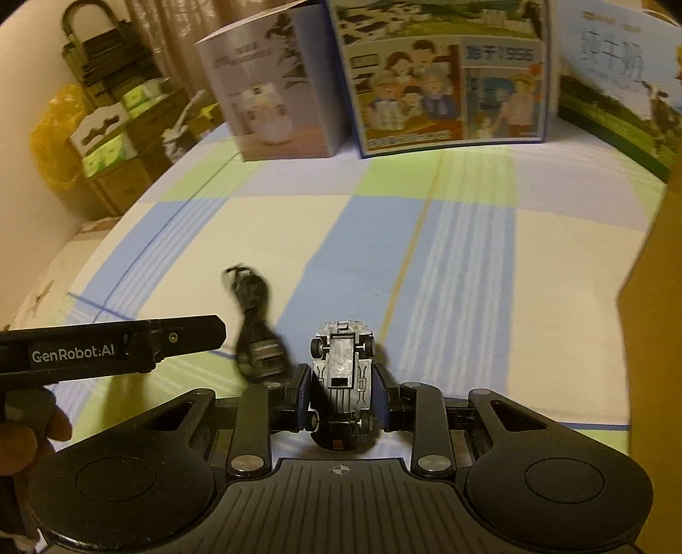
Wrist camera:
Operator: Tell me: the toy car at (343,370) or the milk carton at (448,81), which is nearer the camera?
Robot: The toy car.
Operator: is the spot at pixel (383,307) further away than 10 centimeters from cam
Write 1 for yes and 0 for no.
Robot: 1
